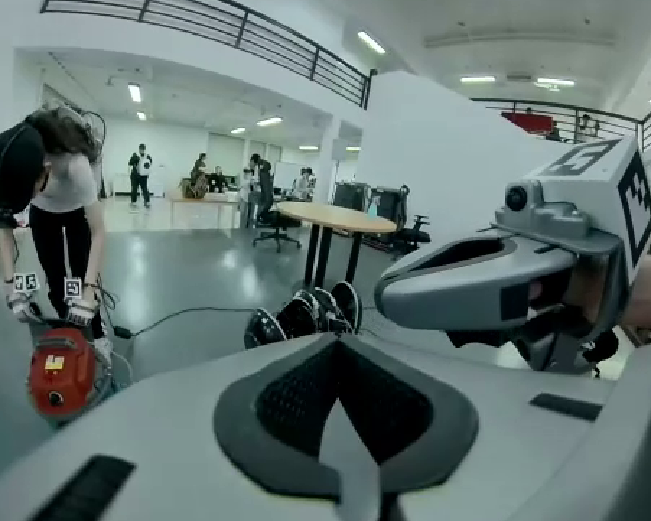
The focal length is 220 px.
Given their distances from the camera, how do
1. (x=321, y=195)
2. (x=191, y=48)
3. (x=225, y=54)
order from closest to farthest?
(x=191, y=48) → (x=225, y=54) → (x=321, y=195)

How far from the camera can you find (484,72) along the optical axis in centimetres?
478.9

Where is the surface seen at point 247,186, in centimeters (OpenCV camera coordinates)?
(-149.6, -136.9, 386.8)

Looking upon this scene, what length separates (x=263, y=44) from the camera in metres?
2.60

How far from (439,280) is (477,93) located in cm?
988.1

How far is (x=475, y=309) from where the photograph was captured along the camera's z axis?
9.2 centimetres

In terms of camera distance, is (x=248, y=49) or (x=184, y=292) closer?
(x=184, y=292)

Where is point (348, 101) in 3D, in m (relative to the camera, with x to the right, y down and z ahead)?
(0.486, -3.455, 3.986)

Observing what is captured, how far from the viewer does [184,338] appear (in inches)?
47.89

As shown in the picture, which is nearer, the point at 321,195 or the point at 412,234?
the point at 412,234

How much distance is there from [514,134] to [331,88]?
3.65m

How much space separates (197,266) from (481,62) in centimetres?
930.5

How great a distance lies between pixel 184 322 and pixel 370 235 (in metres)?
3.32

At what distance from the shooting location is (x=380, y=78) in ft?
12.71

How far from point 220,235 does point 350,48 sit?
5.45m

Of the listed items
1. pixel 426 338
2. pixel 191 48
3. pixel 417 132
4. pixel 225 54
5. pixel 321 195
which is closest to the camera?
pixel 426 338

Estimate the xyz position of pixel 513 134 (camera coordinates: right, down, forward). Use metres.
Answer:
(3.044, -1.933, 2.456)

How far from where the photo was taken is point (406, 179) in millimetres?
3936

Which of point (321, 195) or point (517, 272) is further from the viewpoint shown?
point (321, 195)

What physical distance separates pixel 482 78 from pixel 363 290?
342.43 inches

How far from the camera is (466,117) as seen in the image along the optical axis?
9.401ft

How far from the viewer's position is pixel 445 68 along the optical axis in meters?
5.29

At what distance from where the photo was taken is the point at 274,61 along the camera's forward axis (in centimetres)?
287.4
